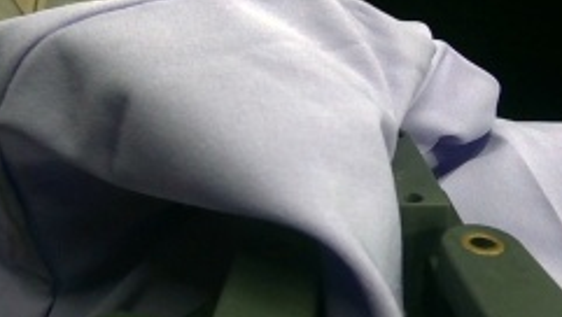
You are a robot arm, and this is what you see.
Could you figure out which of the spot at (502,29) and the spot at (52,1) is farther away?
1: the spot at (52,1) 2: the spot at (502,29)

1

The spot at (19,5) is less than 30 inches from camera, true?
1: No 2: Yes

1

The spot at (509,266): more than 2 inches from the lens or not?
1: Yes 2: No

1

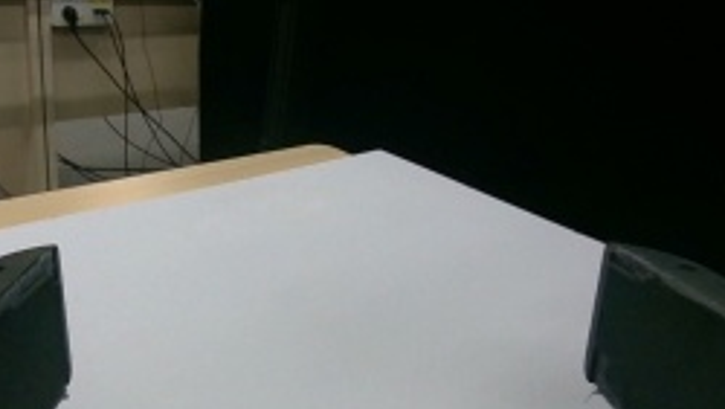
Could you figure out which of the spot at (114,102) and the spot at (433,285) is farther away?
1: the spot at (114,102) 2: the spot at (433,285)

1

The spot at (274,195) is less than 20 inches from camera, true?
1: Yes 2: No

2

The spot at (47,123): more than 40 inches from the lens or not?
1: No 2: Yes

2

